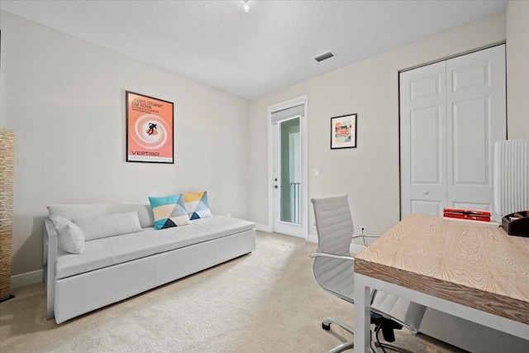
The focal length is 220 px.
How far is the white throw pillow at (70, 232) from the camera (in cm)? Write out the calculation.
Edges: (64, 217), (74, 254)
Physical size ~ 32.3 cm
Size in the image = sqrt((74 - 64)**2 + (254 - 217)**2) = 38 px
Distance from the camera = focal length * physical size / size in the image = 220 * 32.3 / 38 = 187.0 cm
